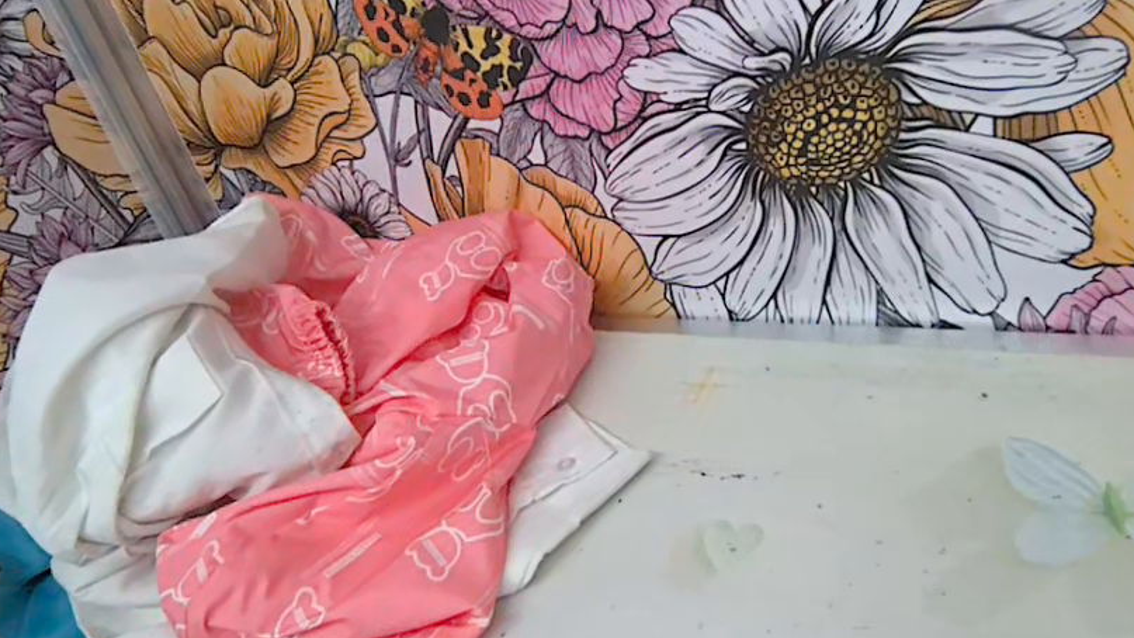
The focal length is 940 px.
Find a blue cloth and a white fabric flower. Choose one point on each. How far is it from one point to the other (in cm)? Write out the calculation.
Blue cloth: pixel (38, 624), depth ≈ 56.1 cm
White fabric flower: pixel (815, 203), depth ≈ 62.1 cm
Gap across the image ≈ 53.0 cm
Depth gap = 62.1 - 56.1 = 6.0 cm
Total distance = √(gap across the image² + depth gap²) = √(53.0² + 6.0²) = 53.3 cm
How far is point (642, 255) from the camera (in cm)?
71.1
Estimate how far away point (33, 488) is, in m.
0.515
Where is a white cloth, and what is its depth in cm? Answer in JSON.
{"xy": [151, 419], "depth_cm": 53.1}
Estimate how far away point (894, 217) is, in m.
0.601
